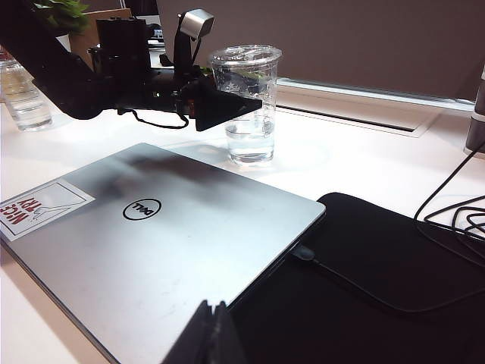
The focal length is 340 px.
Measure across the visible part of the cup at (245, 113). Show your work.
Physical span ≈ 15.3 cm
Edge pixels: (245, 45), (245, 164)
Apparent span = 164 - 45 = 119 px
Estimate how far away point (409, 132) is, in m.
0.541
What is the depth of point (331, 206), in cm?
37.3
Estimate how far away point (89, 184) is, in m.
0.428
